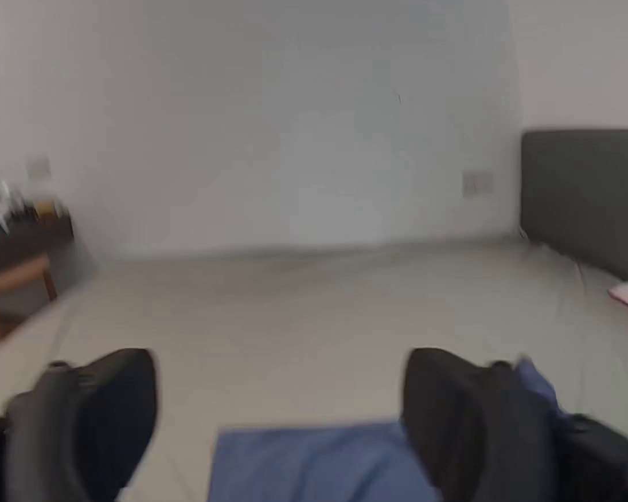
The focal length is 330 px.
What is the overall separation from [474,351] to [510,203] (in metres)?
1.08

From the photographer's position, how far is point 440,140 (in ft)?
4.41

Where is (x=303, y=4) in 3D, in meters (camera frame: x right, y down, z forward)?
(-0.021, -1.048, 1.123)

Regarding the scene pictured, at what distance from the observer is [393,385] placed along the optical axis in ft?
2.04

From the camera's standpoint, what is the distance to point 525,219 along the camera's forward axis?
1403 mm

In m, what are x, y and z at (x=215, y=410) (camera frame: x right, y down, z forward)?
(-0.179, 0.313, 0.566)

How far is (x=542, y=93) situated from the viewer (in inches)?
45.18

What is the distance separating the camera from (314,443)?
0.49 m

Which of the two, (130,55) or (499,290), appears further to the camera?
(130,55)

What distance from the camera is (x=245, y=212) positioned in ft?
4.54

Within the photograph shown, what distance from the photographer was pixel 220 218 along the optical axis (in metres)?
1.38

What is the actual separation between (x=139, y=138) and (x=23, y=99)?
806 mm

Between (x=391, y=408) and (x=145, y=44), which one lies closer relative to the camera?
(x=391, y=408)

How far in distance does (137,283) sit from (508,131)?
1798 millimetres

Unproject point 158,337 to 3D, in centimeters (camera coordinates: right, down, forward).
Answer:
(-41.3, 24.5, 80.2)

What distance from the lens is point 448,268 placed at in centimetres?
117.4

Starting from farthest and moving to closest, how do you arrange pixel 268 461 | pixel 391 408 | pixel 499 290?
pixel 499 290, pixel 391 408, pixel 268 461

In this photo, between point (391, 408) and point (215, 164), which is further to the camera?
point (215, 164)

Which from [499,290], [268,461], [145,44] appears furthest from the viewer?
[145,44]

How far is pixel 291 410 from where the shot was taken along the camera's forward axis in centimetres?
57.4

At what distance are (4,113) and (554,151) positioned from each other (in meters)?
2.77

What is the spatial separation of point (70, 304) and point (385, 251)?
1264mm

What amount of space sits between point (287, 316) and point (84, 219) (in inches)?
46.57
